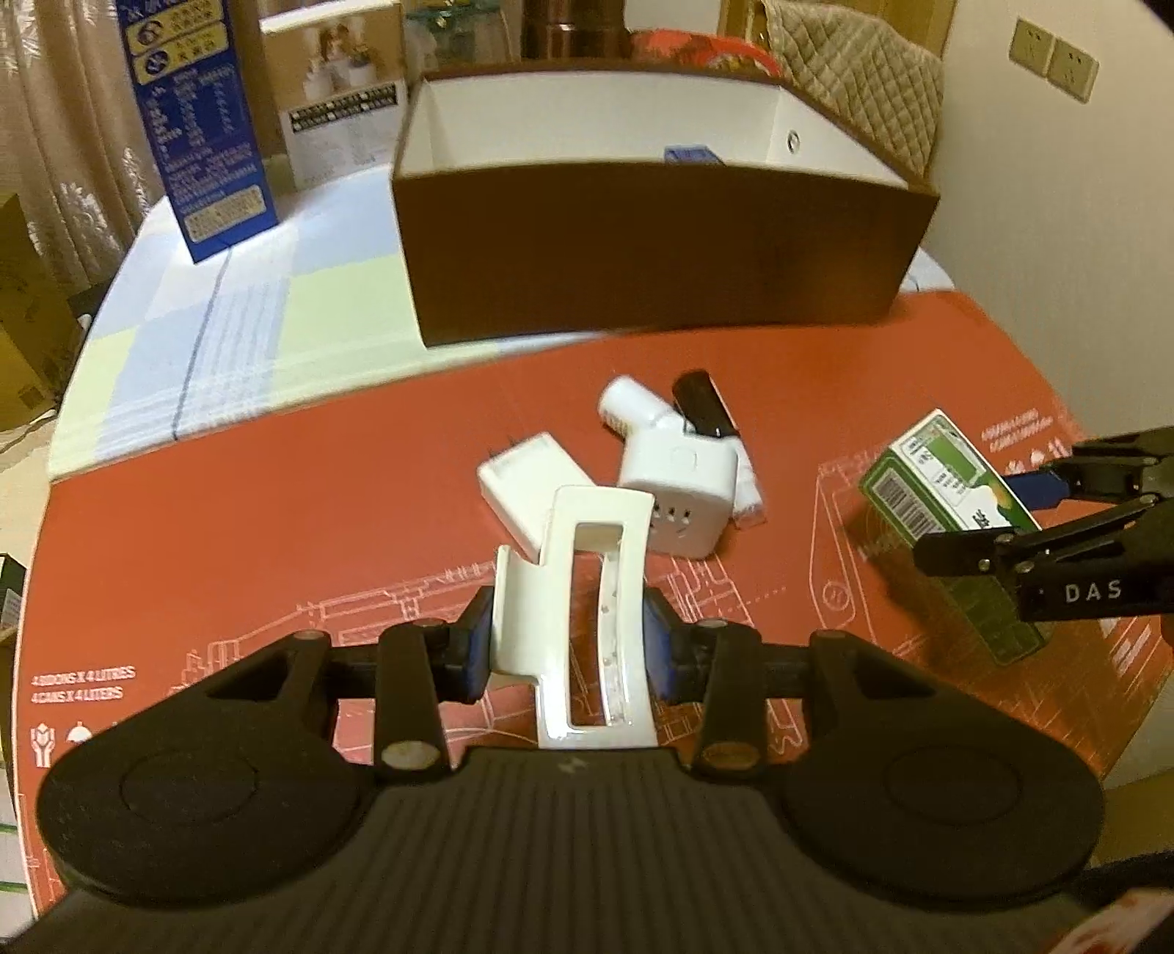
Input: What is the distance between the camera and the white slotted plastic bracket at pixel (605, 521)?
Output: 159 millimetres.
Input: I'd like the distance from the camera to the white cube socket adapter at pixel (690, 475).
Output: 211 millimetres.
Input: gripper aperture needed for the white cube socket adapter at pixel (690, 475)?
Output: 47 millimetres.
